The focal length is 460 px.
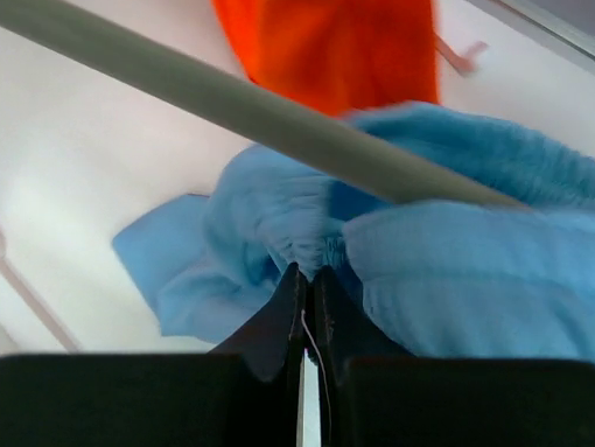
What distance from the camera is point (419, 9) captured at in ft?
0.728

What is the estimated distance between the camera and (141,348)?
0.420 m

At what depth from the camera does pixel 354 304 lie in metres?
0.107

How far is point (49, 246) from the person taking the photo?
0.450 metres

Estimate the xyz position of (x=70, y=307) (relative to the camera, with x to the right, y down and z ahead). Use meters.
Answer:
(-0.212, 0.078, 0.434)

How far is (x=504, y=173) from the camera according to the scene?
158 millimetres

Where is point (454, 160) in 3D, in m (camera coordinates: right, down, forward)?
(0.057, -0.023, 0.162)

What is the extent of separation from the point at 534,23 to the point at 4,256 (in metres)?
0.606

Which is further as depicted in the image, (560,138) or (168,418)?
(560,138)

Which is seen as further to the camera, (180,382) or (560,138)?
(560,138)

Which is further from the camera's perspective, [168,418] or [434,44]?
[434,44]

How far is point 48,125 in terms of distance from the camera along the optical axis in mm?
482

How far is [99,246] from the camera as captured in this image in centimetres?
44.6

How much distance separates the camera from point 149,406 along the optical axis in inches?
1.30

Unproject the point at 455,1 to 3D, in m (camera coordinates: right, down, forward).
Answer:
(0.174, -0.244, 0.486)

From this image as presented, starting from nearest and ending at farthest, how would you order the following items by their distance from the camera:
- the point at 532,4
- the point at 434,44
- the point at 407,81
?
the point at 434,44, the point at 407,81, the point at 532,4

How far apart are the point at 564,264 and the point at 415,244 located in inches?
1.54

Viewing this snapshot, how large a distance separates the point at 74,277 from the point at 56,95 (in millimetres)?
199

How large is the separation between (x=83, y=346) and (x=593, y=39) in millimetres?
616

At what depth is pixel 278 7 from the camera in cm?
24.7

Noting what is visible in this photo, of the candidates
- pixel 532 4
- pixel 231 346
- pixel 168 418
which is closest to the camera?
pixel 168 418

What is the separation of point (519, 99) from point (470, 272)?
40.6 cm

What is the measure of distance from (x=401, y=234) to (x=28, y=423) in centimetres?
10.5
